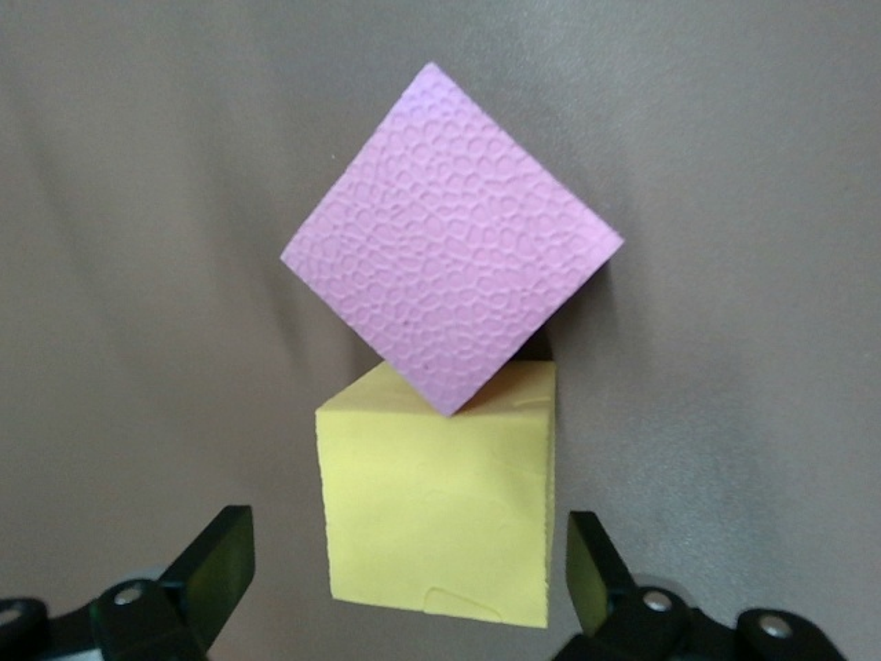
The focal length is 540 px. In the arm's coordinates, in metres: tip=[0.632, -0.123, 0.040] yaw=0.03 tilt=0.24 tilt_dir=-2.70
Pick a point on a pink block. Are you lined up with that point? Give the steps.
Pink block: at (445, 247)
Spot straight below the gripper: (411, 538)
Error right in the image ≈ 0.017 m
Error up in the image ≈ 0.089 m
Image right, in the arm's axes = (cos(yaw), sin(yaw)) = (cos(0.03), sin(0.03)) = (1.000, 0.030)
Image up, in the arm's axes = (-sin(yaw), cos(yaw)) = (-0.030, 1.000)
Move = error right × image right + error up × image up = 0.017 × (1.000, 0.030) + 0.089 × (-0.030, 1.000) = (0.014, 0.090) m
Goal = tip + move = (0.632, -0.123) + (0.014, 0.090) = (0.646, -0.033) m
Distance to move = √(0.014² + 0.090²) = 0.091 m
Lined up (within 0.02 m)? 0.091 ≥ 0.02, so no
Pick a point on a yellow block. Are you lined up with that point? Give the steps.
Yellow block: at (438, 503)
Spot straight below the gripper: (411, 538)
Error right in the image ≈ 0.013 m
Error up in the image ≈ 0.021 m
Image right, in the arm's axes = (cos(yaw), sin(yaw)) = (cos(0.03), sin(0.03)) = (1.000, 0.030)
Image up, in the arm's axes = (-sin(yaw), cos(yaw)) = (-0.030, 1.000)
Move = error right × image right + error up × image up = 0.013 × (1.000, 0.030) + 0.021 × (-0.030, 1.000) = (0.012, 0.021) m
Goal = tip + move = (0.632, -0.123) + (0.012, 0.021) = (0.644, -0.102) m
Distance to move = √(0.012² + 0.021²) = 0.024 m
Lined up (within 0.02 m)? 0.024 ≥ 0.02, so no
